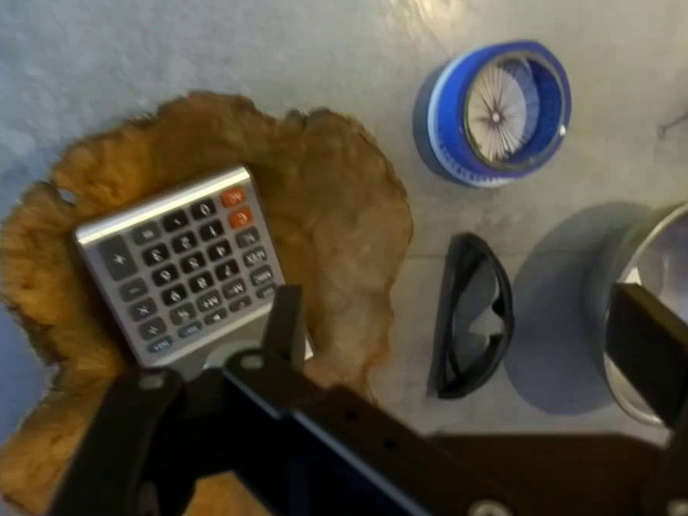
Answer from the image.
- How wide must the gripper open to fit around the grey calculator at <178, 254>?
[A] 7.2in
[B] 1.4in
[C] 2.4in
[D] 4.2in
- [D] 4.2in
- Need depth of the grey calculator at <178, 254> from the camera.
[A] 23.5in
[B] 13.4in
- [B] 13.4in
